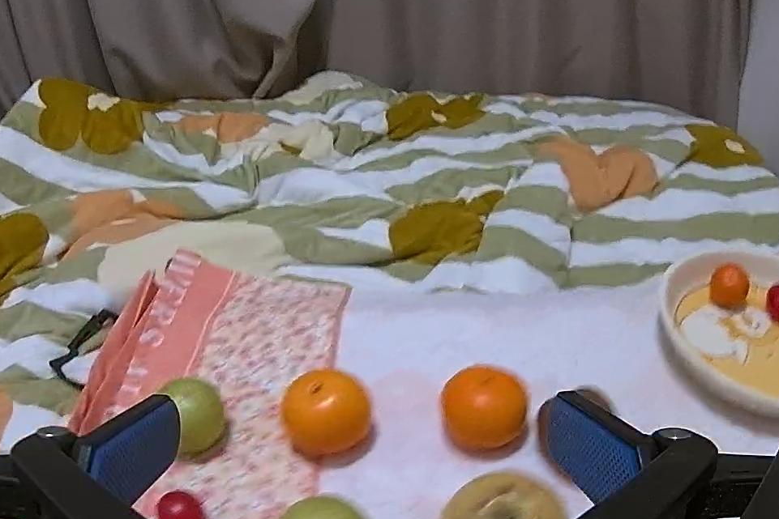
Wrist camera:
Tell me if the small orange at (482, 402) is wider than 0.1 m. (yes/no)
no
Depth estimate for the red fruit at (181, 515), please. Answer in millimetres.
325 mm
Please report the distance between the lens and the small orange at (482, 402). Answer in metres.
0.366 m
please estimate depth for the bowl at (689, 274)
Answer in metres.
0.474 m
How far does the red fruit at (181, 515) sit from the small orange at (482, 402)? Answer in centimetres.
19.6 cm
